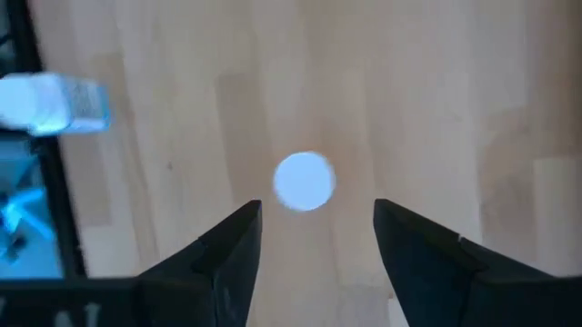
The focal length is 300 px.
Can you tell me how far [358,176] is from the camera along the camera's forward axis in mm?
269

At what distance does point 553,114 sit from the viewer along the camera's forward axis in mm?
245

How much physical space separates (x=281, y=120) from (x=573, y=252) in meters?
0.280

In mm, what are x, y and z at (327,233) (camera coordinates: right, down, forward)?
(38, 67, 277)

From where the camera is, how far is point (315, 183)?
204mm

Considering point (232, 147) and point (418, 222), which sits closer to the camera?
point (418, 222)

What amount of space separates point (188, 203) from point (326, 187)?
151 millimetres

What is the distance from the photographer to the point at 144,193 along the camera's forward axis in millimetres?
289

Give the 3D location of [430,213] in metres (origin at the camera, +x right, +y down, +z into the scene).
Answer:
(0.129, 0.046, 0.264)

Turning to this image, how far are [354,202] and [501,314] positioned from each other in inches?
8.76

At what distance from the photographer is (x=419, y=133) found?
0.260 m

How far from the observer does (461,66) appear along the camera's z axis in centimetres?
25.2

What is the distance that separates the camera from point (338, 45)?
26.3 cm

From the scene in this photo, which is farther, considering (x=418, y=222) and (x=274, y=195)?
(x=274, y=195)

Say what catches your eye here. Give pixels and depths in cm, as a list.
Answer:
- white-capped bottle (305, 182): 20.5 cm

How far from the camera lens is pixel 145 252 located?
294mm

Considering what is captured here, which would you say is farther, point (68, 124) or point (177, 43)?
point (177, 43)

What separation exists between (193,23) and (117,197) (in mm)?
186
